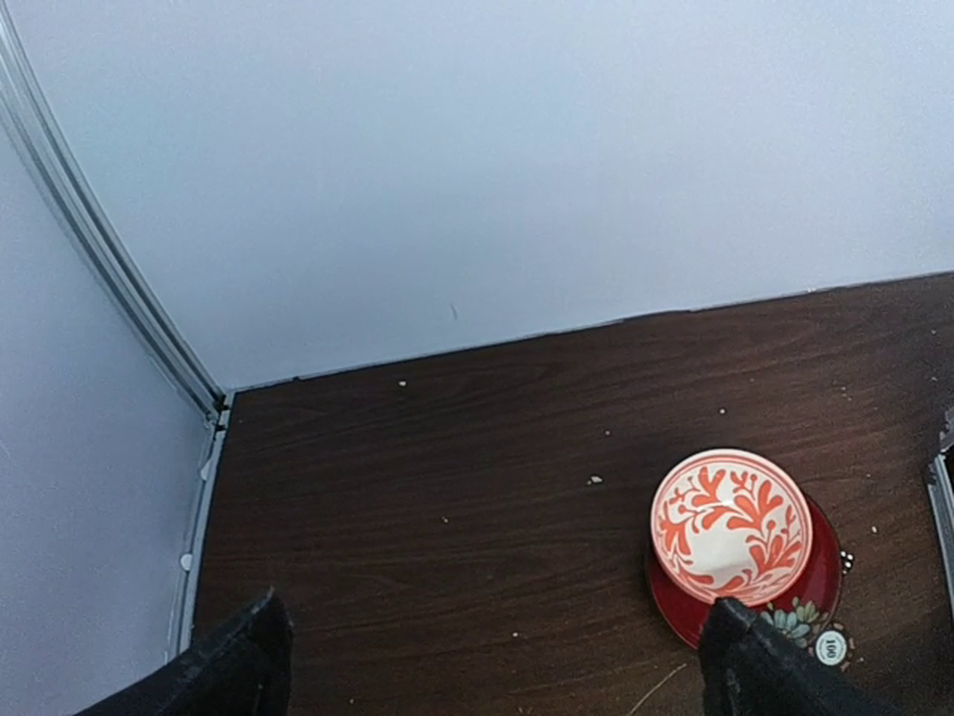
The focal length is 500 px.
With 12 o'clock as straight ahead, which is closer to the direction of the bowl at <731, 513> for a viewer at the camera looking where it looks: 3 o'clock or 9 o'clock?
a: 3 o'clock
b: 9 o'clock
a
Which half of the photo, left or right, would you crop off to keep the part of the bowl at <731, 513>?
a: right
b: left
b
